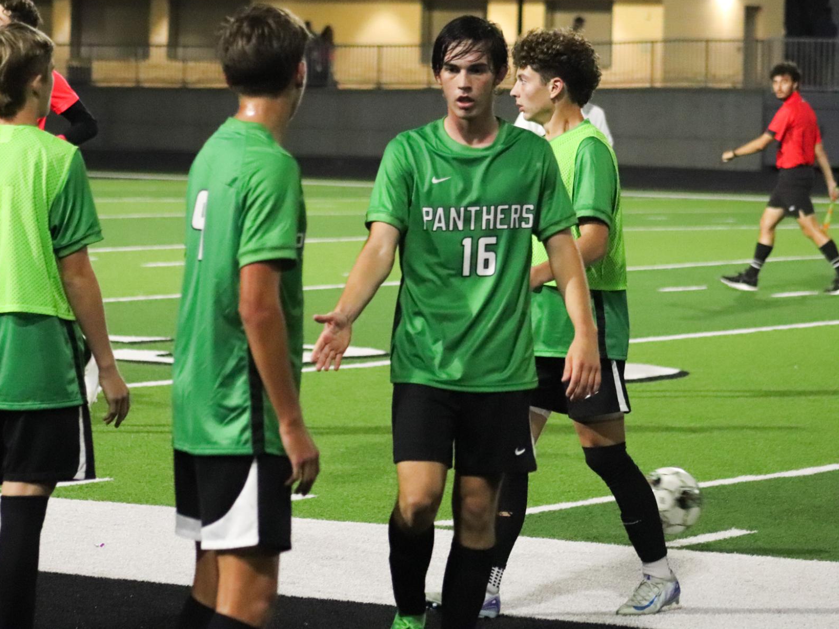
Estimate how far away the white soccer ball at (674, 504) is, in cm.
1325.8
